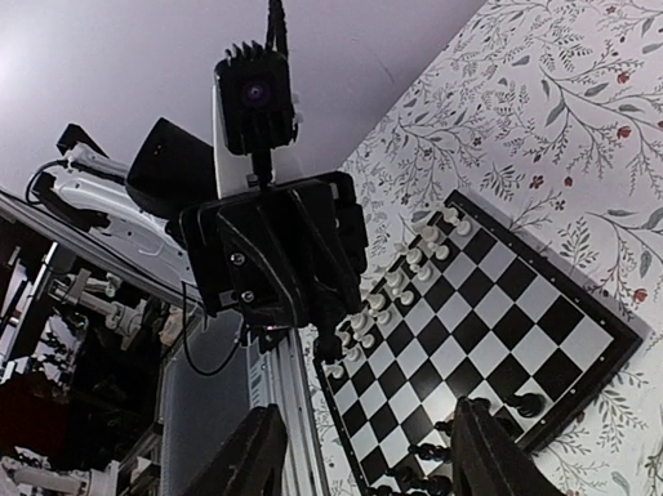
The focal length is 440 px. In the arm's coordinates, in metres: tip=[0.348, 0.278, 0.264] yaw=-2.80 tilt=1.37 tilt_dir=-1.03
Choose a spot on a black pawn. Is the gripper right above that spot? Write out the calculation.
Black pawn: pixel (528, 405)
Going straight down, the gripper lands at: (640, 473)
Error right in the picture ≈ -0.062 m
Error up in the picture ≈ 0.077 m
Picture right, in the arm's axes = (cos(yaw), sin(yaw)) = (cos(-2.80), sin(-2.80)) = (-0.942, -0.335)
Picture up, in the arm's axes = (-sin(yaw), cos(yaw)) = (0.335, -0.942)
Move = error right × picture right + error up × picture up = -0.062 × (-0.942, -0.335) + 0.077 × (0.335, -0.942) = (0.084, -0.052) m
Goal = tip + move = (0.348, 0.278) + (0.084, -0.052) = (0.432, 0.226) m
Distance to move = √(0.084² + (-0.052)²) = 0.099 m
Lined up (within 0.02 m)? 0.099 ≥ 0.02, so no
